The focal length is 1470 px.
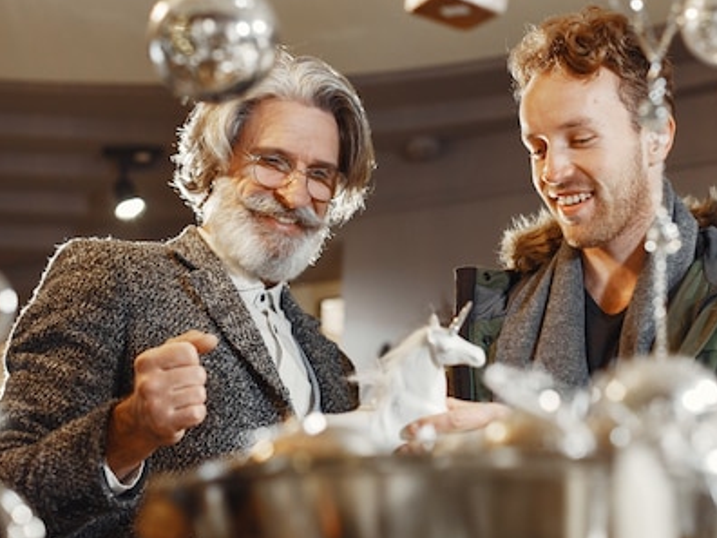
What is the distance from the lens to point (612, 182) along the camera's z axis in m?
1.97

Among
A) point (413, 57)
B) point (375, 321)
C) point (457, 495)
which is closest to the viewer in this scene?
point (457, 495)

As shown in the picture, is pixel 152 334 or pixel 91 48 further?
pixel 91 48

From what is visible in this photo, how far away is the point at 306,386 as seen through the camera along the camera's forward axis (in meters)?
1.98

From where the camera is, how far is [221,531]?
2.54 ft

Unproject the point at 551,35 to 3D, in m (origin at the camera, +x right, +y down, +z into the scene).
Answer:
(0.27, -0.33, 2.04)

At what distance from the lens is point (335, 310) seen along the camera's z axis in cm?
590

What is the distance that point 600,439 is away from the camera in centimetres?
76

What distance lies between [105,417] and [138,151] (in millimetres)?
3824

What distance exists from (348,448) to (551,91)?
1.28 metres

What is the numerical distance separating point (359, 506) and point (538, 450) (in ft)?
0.33

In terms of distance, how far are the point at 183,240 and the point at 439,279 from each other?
333 centimetres

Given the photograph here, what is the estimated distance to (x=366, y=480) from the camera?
2.35ft

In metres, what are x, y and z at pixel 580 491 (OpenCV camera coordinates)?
(0.11, 0.11, 0.70)

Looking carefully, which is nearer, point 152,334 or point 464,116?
point 152,334

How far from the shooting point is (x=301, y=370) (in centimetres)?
200

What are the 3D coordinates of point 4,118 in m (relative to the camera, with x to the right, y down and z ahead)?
(-1.25, -0.53, 5.27)

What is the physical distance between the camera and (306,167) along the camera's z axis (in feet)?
6.72

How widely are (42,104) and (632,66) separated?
136 inches

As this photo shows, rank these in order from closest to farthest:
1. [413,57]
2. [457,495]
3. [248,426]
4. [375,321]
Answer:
[457,495]
[248,426]
[413,57]
[375,321]

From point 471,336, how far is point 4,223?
14.4 ft

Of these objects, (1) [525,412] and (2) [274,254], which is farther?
(2) [274,254]

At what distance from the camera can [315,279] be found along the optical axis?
19.5 feet
